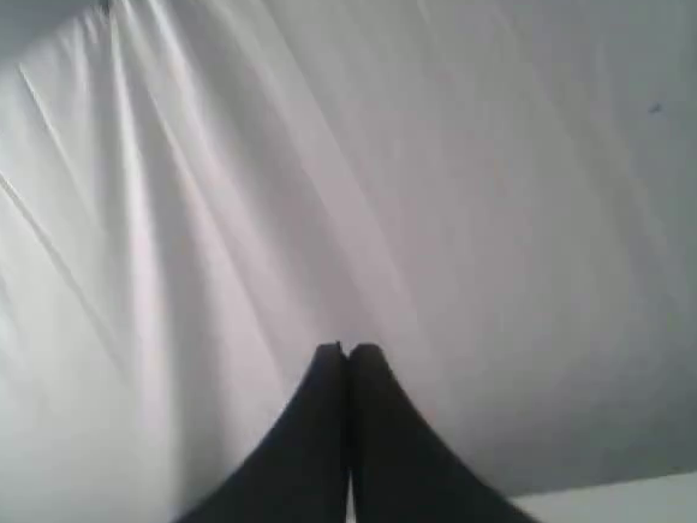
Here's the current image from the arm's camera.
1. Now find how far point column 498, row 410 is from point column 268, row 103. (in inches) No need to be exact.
Straight line: 21in.
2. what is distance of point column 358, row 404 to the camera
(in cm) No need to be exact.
9cm.
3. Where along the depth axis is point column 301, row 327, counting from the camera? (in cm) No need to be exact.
Around 86cm.
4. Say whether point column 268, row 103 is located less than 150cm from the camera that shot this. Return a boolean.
True
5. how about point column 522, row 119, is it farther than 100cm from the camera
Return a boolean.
False
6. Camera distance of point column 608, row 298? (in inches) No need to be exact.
The camera is 30in from point column 608, row 298.
